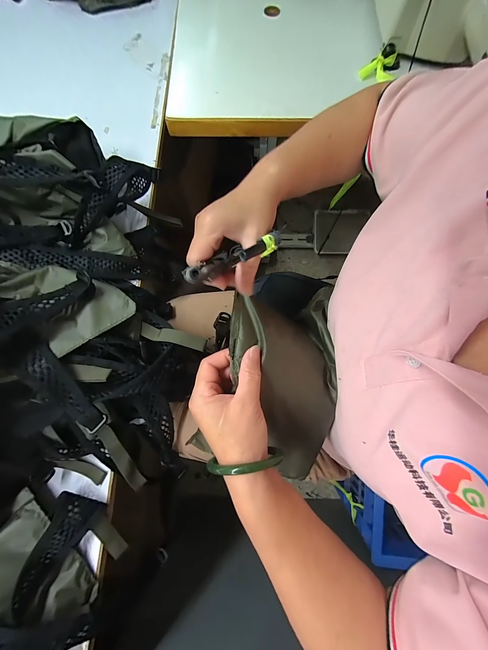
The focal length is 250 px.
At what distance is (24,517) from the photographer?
0.336m

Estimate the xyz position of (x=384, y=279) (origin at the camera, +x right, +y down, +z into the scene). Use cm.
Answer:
(13.9, -4.5, 24.6)

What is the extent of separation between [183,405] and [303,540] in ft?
0.904

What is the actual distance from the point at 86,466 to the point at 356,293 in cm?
45.7

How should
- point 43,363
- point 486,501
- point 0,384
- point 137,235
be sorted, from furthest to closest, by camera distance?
point 137,235 → point 43,363 → point 0,384 → point 486,501

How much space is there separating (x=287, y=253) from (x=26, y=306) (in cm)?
113.6

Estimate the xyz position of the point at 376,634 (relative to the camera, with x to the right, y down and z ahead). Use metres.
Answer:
(0.103, 0.240, 0.194)

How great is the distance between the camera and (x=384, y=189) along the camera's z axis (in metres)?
0.293

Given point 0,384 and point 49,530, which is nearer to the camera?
point 0,384

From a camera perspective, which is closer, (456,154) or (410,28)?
(456,154)

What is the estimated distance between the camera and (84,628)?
0.327 metres

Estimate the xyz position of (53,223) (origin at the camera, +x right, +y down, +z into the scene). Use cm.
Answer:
(-32.3, -17.2, 42.4)

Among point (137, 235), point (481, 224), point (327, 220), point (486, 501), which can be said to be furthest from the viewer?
point (327, 220)

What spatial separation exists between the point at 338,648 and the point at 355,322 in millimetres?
265

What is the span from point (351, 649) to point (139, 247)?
550 mm

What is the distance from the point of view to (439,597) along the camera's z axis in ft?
0.580

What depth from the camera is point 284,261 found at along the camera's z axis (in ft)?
4.188

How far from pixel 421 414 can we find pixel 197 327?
0.371 metres

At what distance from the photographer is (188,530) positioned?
72.9 centimetres

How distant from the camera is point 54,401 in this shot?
1.015 feet

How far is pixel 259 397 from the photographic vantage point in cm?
23.5

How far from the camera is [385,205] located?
268mm

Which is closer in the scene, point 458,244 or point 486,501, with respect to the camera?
point 486,501
